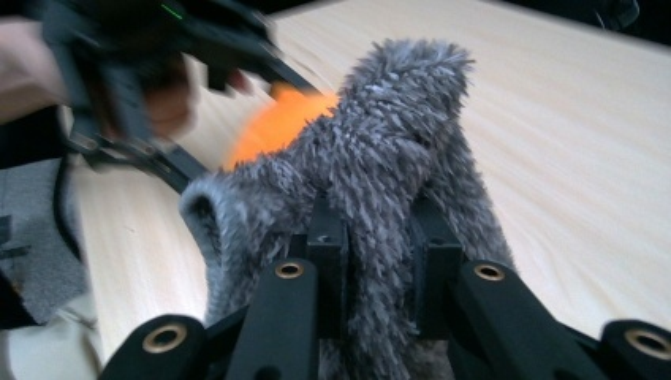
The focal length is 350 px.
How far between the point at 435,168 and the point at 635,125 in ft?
1.038

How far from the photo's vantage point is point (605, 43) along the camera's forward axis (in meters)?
0.411

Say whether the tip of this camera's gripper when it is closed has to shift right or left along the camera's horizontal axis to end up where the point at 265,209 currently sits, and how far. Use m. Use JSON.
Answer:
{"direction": "left", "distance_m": 0.027}

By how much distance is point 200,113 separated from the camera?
0.358 m

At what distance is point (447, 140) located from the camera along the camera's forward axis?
0.091 m

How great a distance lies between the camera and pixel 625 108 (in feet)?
1.041

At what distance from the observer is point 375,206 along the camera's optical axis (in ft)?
0.268

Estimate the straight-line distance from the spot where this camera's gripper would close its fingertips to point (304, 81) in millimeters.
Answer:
105

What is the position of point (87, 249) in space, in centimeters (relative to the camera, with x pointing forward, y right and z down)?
(24.2, -17.5, 4.2)

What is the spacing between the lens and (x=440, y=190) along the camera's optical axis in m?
0.094

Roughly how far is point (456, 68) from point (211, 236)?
3.28 inches

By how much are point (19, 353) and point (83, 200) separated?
0.446ft

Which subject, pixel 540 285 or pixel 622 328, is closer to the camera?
pixel 622 328

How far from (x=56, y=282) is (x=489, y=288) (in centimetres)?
140.6

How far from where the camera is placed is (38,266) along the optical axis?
1138 mm

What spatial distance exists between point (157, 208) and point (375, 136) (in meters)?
0.237

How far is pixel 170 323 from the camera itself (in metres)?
0.059

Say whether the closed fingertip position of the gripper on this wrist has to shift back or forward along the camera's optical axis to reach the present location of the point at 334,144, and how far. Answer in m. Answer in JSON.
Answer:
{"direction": "back", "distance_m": 0.026}

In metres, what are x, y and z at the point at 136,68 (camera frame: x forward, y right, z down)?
(0.174, -0.101, -0.061)

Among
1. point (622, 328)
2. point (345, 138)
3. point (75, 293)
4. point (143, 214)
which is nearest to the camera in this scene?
point (622, 328)

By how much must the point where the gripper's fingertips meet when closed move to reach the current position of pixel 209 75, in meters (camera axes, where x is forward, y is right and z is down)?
(0.088, -0.082, -0.074)

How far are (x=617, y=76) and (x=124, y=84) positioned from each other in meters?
0.446

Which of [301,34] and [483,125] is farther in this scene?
[301,34]

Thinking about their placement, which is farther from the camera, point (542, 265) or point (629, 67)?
point (629, 67)

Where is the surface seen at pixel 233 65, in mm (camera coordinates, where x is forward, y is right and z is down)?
(192, -57, -69)

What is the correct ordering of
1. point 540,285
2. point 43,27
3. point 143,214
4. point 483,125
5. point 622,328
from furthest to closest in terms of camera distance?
point 483,125 → point 143,214 → point 540,285 → point 43,27 → point 622,328

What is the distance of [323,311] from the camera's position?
0.246ft
